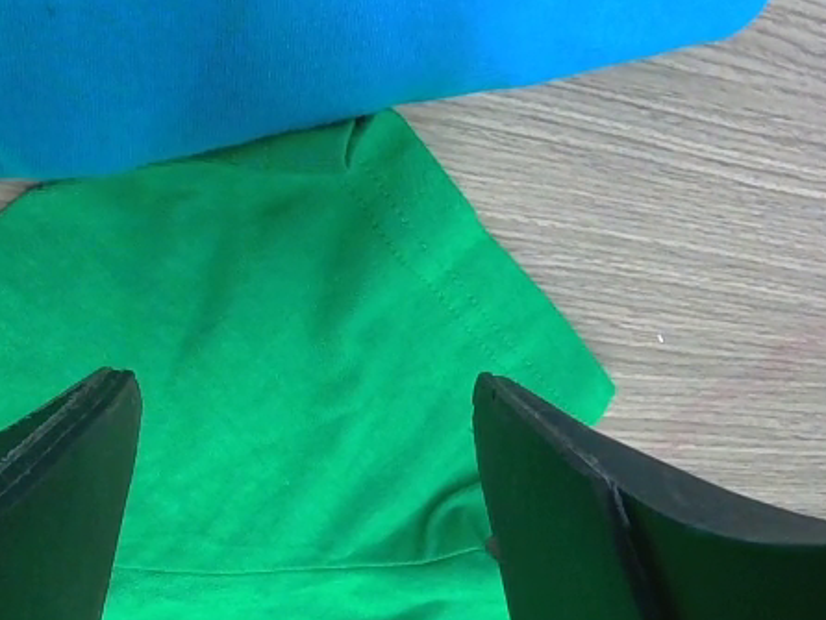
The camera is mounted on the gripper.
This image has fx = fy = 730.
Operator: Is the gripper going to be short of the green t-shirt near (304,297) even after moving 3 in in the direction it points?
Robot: Nope.
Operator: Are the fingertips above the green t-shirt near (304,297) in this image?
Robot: Nope.
